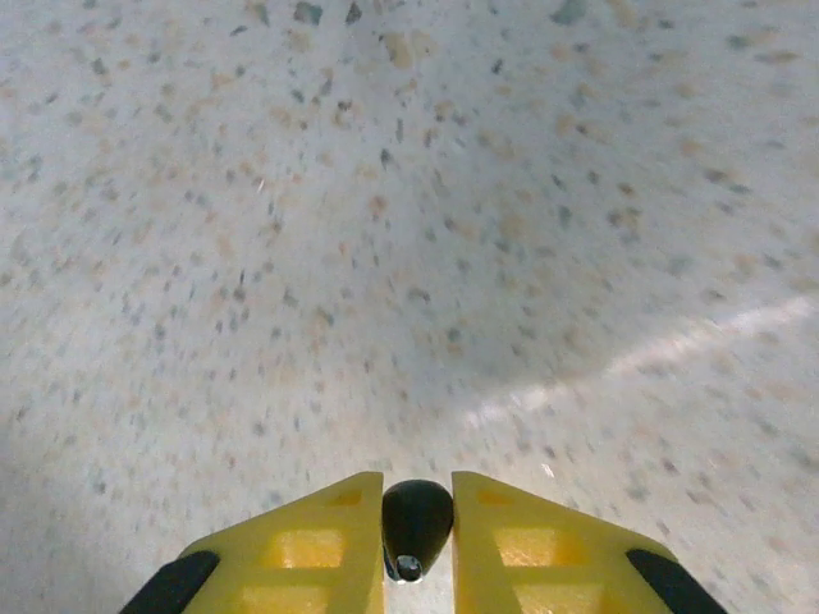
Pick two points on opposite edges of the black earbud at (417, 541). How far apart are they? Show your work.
True size ≈ 1.6 cm
Endpoints: (417, 480), (417, 581)
Size in the image = 581 - 480 = 101 px
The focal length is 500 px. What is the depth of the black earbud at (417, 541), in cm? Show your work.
Distance from the camera = focal length × true size / size in the image = 500 × 1.6 / 101 = 7.9 cm
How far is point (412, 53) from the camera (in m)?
0.078
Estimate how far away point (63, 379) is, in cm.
14.5
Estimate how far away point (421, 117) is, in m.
0.083
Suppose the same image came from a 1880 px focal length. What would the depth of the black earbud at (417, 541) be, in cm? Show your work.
Distance from the camera = focal length × true size / size in the image = 1880 × 1.6 / 101 = 29.8 cm
